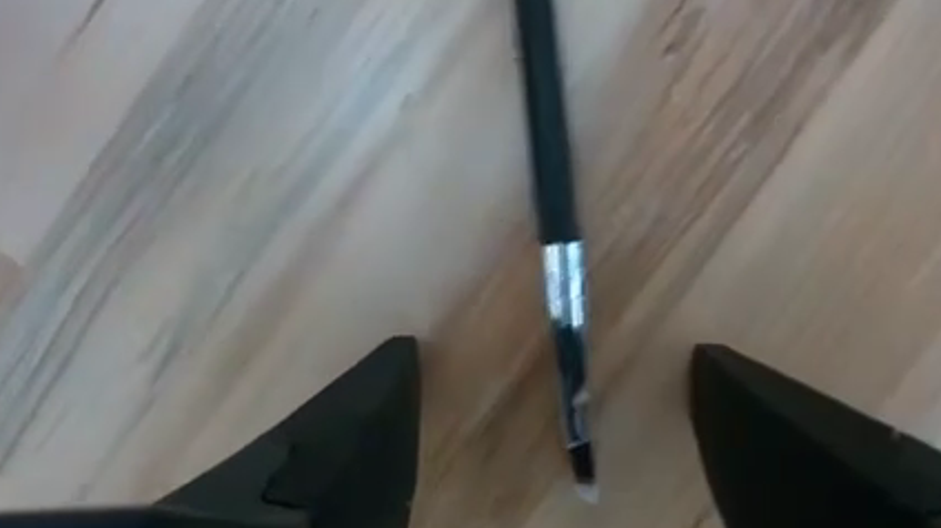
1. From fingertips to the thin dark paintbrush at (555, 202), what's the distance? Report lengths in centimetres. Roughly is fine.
3 centimetres
